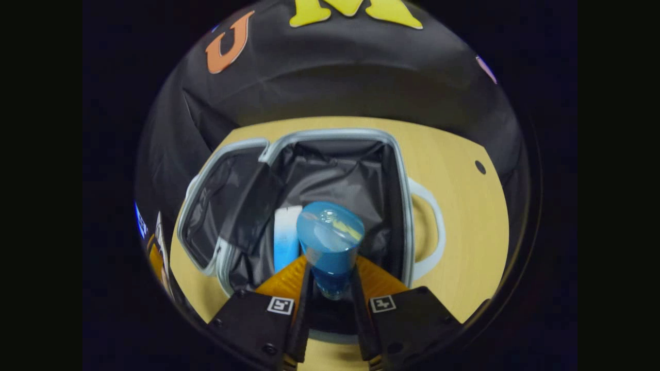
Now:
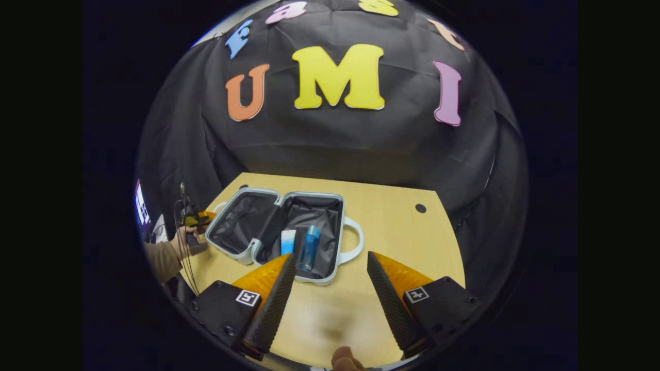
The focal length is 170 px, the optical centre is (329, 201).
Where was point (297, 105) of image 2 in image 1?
[293, 23]
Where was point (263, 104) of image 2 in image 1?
[247, 41]
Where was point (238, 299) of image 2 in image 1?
on the gripper
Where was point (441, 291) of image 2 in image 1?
on the gripper
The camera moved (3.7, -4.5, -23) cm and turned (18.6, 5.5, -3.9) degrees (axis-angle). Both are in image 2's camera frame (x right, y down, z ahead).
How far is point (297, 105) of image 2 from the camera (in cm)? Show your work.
In image 1: (293, 23)
Lens distortion: too large to triangulate
Estimated depth ≈ 59.5 cm
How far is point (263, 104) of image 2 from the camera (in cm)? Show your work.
In image 1: (247, 41)
Lens distortion: too large to triangulate
Estimated depth ≈ 61.6 cm
